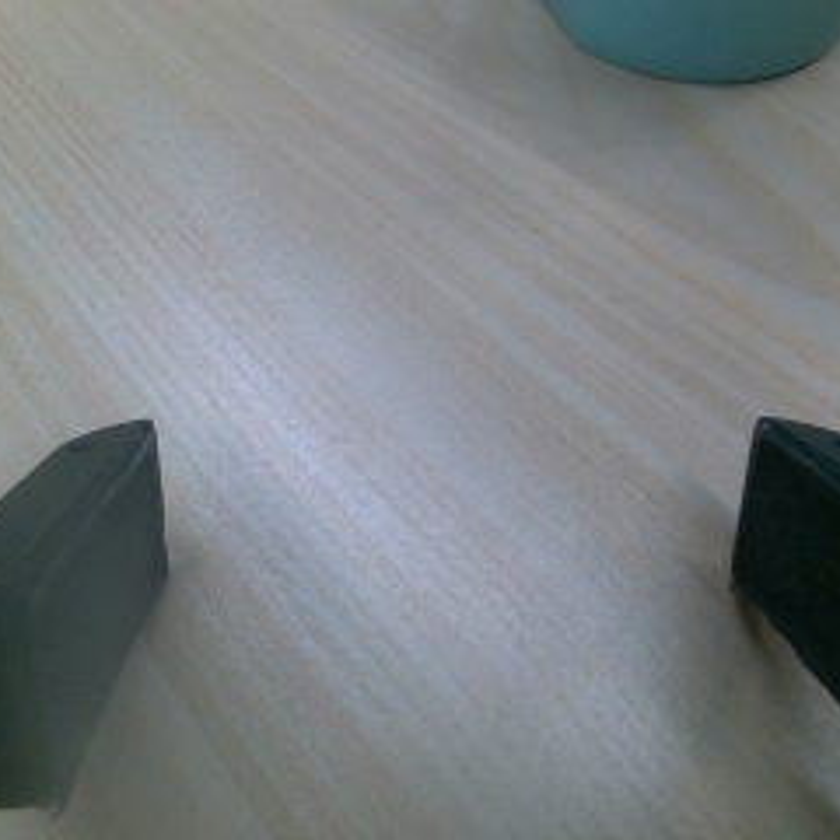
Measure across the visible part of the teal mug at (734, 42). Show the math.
Real size ~ 4.8 cm
Opposite edges: (579, 42), (834, 42)
Size in the image = 834 - 579 = 255 px
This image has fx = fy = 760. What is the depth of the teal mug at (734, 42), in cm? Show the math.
Depth = focal length * real size / size in the image = 760 * 4.8 / 255 = 14.3 cm
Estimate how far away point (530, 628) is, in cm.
10.0
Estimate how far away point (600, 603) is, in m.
0.10
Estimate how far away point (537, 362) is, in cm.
12.0
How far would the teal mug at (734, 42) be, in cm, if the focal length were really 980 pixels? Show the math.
Depth = focal length * real size / size in the image = 980 * 4.8 / 255 = 18.4 cm
